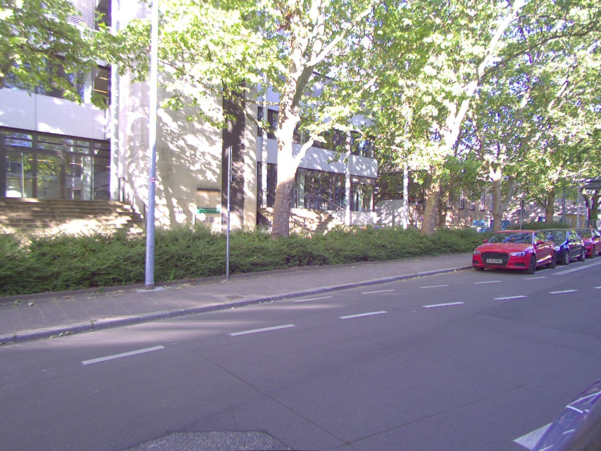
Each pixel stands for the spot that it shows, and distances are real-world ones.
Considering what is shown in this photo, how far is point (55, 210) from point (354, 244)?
11.0 m

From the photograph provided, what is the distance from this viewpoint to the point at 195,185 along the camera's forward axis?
17372 millimetres

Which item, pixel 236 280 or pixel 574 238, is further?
pixel 574 238

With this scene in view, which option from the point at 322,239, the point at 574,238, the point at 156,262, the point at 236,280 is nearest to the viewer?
the point at 156,262

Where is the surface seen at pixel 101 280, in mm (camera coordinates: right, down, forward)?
(-4078, 1089, 7435)

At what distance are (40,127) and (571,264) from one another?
2384 cm

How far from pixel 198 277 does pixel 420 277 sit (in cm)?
660

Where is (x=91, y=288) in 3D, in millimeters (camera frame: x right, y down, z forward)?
(-4150, 1212, 7190)

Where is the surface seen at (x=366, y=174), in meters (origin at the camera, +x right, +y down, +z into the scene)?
(5.98, -4.44, 34.22)

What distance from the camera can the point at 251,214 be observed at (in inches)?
774

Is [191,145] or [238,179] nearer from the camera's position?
[191,145]

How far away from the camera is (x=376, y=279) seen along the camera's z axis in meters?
10.3

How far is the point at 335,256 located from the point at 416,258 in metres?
4.41

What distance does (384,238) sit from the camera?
1506 cm

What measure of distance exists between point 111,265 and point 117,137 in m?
10.0

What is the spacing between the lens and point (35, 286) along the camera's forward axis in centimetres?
667

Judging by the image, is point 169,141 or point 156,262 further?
point 169,141

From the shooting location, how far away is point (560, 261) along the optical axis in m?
16.4

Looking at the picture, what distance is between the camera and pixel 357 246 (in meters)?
13.2

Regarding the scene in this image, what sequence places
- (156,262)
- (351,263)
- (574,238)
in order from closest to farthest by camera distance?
(156,262) < (351,263) < (574,238)

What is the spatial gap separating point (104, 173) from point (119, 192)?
5.39 meters

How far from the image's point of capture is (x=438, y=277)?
11390mm

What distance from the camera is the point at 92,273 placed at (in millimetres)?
7437
